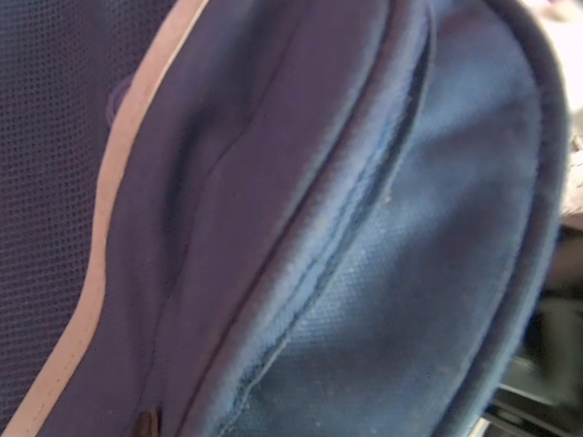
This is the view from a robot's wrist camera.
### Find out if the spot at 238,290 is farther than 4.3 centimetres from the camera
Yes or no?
yes

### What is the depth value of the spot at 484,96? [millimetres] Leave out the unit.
83

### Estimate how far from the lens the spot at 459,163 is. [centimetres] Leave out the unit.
8.5

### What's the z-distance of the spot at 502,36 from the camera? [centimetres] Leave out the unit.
8.3

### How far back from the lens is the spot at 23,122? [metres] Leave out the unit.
0.108

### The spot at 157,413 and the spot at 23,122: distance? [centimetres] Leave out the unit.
8.9

